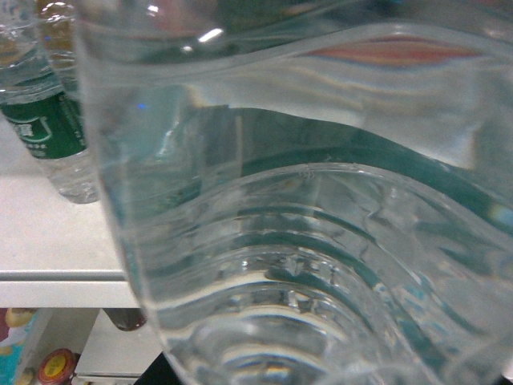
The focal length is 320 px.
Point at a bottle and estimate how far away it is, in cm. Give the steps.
Pixel: (43, 116)
Edge pixels: (7, 119), (63, 94)
Size in pixels = √((63 - 7)² + (119 - 94)²) = 61 px
Real size ≈ 5.0 cm
Distance = focal length × real size / size in pixels = 320 × 5.0 / 61 = 26.2 cm
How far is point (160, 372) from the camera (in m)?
0.077
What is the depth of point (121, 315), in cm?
52.9
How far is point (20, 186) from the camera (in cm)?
37.7
